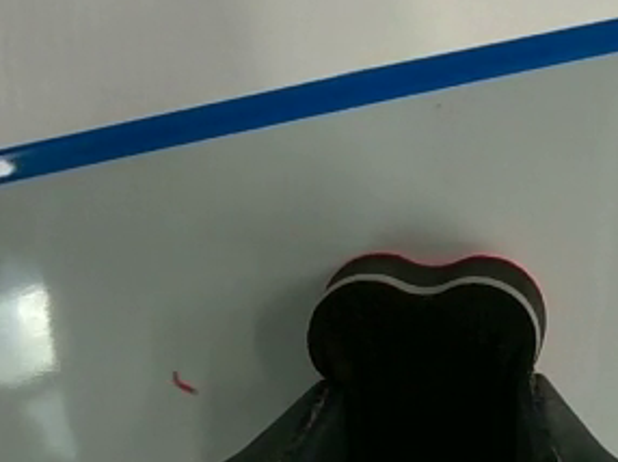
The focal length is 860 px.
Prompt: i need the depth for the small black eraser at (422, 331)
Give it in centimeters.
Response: 13.6 cm

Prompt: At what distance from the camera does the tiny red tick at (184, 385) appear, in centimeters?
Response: 14.9 cm

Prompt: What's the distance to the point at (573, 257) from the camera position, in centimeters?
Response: 14.0 cm

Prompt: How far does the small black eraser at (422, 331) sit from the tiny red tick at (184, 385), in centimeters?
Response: 4.2 cm

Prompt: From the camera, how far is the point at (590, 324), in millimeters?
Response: 142 mm

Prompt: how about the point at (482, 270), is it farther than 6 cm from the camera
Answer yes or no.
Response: Yes

